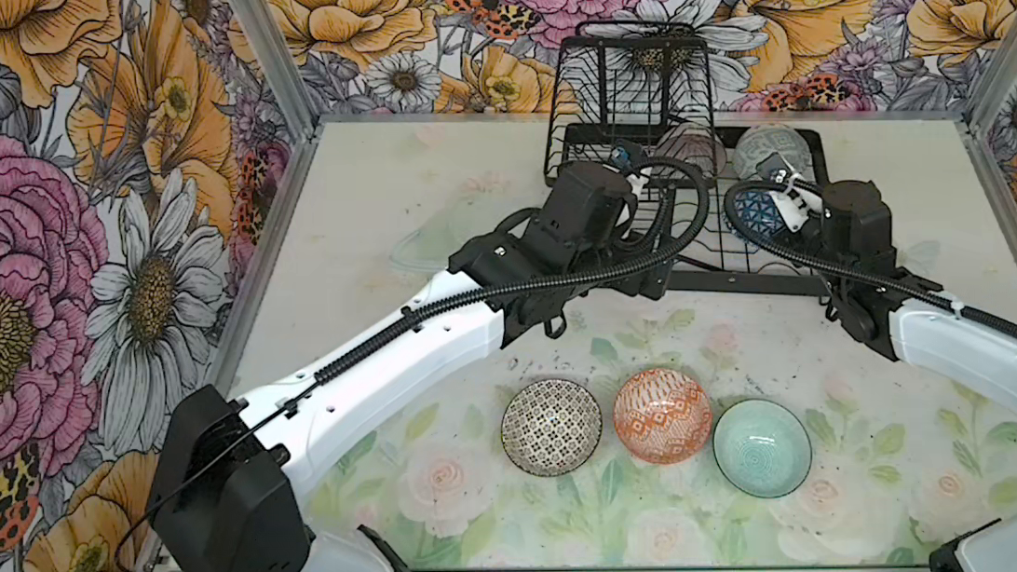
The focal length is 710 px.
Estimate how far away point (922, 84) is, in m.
1.24
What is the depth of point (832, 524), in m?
0.82
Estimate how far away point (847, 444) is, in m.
0.88
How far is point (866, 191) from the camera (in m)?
0.71
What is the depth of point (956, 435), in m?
0.89
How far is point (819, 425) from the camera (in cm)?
89.2
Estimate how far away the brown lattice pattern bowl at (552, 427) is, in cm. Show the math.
Physical size ≈ 11.9 cm
Edge pixels: (516, 463), (588, 391)
Size in the image = √((588 - 516)² + (463 - 391)²) = 102 px
Distance = focal length · physical size / size in the image = 710 · 11.9 / 102 = 82.8 cm
